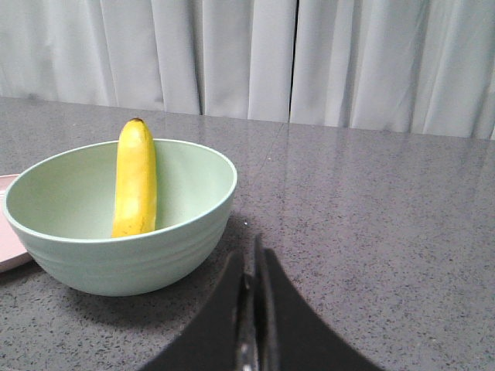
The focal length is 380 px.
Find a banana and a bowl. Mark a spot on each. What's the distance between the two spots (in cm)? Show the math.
Banana: pixel (134, 216), depth ≈ 36.7 cm
Bowl: pixel (57, 205), depth ≈ 38.0 cm
Gap in the image plane ≈ 8.0 cm
Depth gap = 38.0 − 36.7 = 1.3 cm
Total distance = √(gap in the image plane² + depth gap²) = √(8.0² + 1.3²) = 8.1 cm
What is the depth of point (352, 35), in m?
0.70
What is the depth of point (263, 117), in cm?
81.2
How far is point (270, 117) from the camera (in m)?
0.81
